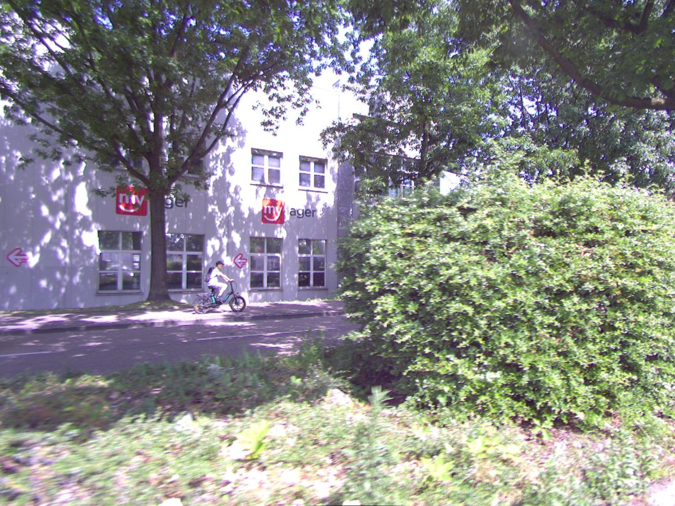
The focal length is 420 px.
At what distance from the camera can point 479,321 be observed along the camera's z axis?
10.7 feet

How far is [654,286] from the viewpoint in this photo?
11.0ft

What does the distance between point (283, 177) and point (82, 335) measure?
1722cm

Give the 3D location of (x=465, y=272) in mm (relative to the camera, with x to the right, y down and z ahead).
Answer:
(1052, 153, 3367)

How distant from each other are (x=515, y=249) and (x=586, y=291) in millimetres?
664

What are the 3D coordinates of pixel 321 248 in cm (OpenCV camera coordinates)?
(-102, -31, 2669)

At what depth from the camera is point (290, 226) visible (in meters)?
25.6

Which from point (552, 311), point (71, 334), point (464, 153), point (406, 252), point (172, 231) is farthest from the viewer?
point (172, 231)

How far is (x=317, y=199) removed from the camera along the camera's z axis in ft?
86.8

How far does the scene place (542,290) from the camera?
3.41 meters

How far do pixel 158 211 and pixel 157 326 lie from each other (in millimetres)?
6138

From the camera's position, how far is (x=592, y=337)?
330 cm

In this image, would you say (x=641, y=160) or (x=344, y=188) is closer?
(x=641, y=160)

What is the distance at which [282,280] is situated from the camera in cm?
2529

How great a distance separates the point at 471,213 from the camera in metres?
3.57

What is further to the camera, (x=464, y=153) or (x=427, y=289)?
(x=464, y=153)

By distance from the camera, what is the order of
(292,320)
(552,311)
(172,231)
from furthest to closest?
(172,231), (292,320), (552,311)

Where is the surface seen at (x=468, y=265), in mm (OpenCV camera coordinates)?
(1100, 99, 3424)

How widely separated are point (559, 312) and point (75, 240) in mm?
22326

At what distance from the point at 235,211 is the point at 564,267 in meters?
22.2

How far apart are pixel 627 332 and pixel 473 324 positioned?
4.27 feet

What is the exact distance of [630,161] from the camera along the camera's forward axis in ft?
63.1

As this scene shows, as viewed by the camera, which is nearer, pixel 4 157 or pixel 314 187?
pixel 4 157
